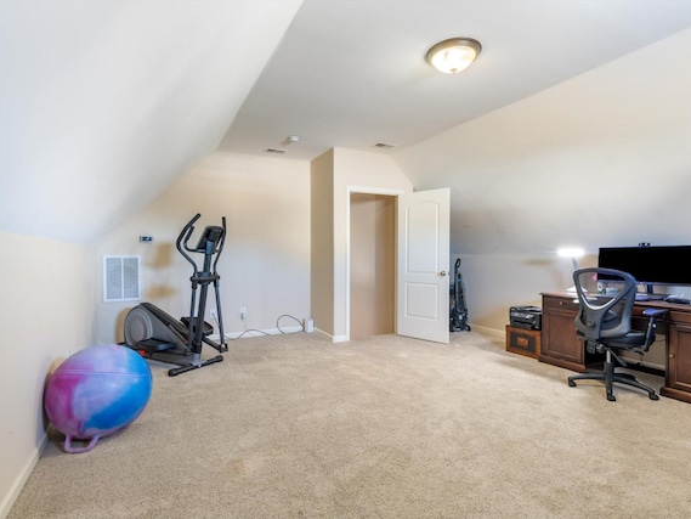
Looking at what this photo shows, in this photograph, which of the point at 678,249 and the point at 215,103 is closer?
the point at 215,103

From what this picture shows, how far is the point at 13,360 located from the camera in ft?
5.57

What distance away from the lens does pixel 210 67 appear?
1.91m

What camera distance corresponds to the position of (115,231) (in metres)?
4.35

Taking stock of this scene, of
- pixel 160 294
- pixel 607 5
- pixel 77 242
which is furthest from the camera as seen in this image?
pixel 160 294

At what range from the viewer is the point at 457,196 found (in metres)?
4.92

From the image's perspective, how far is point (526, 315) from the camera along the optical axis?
414 centimetres

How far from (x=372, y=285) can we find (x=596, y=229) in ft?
10.1

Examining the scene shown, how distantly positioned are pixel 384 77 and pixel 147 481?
3.00 meters

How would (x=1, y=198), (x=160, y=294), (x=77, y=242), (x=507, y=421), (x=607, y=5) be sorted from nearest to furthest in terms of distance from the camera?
(x=1, y=198) < (x=607, y=5) < (x=507, y=421) < (x=77, y=242) < (x=160, y=294)

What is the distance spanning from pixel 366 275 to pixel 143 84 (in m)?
4.71

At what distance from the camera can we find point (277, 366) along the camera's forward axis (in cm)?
371

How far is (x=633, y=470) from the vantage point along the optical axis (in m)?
1.90

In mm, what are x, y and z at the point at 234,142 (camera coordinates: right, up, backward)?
(-1321, 1396, -4498)

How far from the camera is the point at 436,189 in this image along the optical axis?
5.04 m

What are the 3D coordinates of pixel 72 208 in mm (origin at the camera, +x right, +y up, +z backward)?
(-1502, 281, -2069)

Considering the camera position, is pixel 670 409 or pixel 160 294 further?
pixel 160 294

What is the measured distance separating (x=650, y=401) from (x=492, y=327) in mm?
2424

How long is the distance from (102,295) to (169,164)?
204 centimetres

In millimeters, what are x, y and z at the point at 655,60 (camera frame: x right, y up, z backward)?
(2032, 1307, -2461)

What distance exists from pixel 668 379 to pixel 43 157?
4.11 m

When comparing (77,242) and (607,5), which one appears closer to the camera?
(607,5)

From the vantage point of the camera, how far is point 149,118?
1797mm
